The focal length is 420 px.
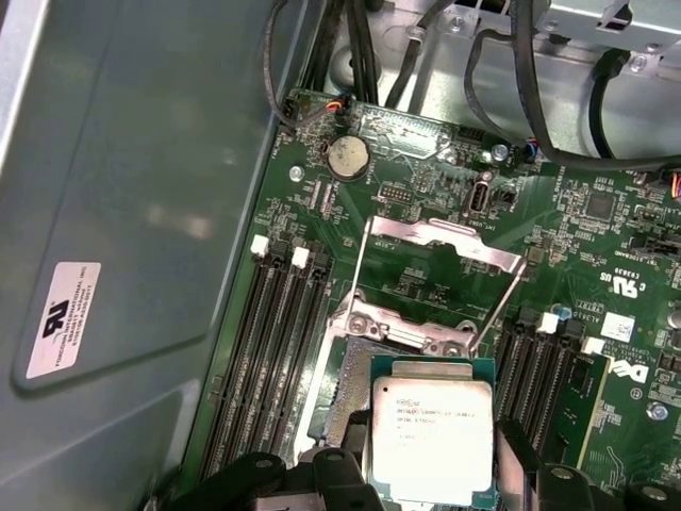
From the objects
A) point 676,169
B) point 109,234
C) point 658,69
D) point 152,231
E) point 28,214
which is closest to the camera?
point 28,214

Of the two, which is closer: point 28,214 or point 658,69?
point 28,214

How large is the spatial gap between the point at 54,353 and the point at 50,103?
0.063m

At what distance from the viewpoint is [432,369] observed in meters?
0.160

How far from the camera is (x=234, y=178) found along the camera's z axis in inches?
7.52

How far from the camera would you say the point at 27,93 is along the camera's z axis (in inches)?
3.14

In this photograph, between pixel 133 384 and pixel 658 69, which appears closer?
pixel 133 384

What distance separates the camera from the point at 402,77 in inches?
8.86

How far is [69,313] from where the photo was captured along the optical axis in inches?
4.33

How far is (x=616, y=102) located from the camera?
21.1 cm

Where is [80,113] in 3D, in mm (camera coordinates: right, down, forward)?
(-58, -34, 94)

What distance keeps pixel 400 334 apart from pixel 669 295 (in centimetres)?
12.7

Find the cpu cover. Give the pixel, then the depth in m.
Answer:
(434, 232), 0.154 m

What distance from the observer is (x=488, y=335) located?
202mm

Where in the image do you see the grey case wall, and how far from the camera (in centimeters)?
[118, 213], 11.9 centimeters

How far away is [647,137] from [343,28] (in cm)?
16.8

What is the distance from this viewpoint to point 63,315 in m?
0.108

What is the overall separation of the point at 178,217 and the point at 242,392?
0.103m

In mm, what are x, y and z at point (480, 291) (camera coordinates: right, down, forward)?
(69, 13, 204)
